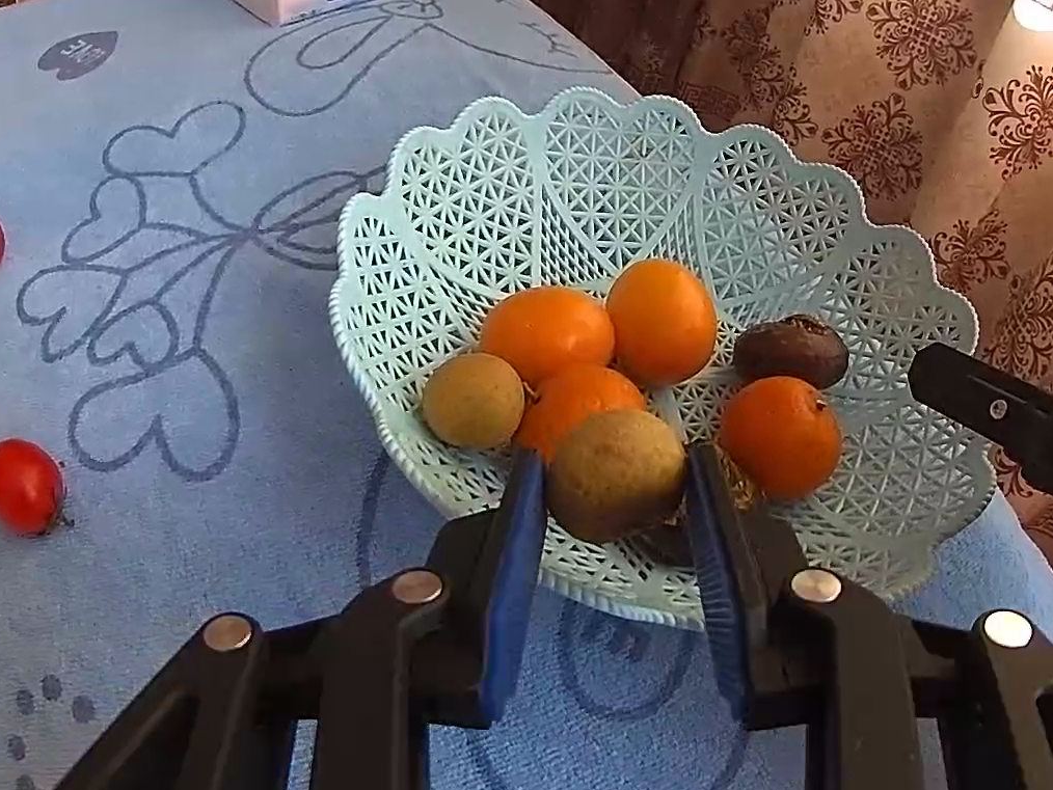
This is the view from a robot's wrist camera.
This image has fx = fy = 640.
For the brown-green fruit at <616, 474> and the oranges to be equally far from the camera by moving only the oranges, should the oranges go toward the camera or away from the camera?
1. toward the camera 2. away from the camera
1
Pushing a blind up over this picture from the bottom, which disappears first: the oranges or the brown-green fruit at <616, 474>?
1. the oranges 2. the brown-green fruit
2
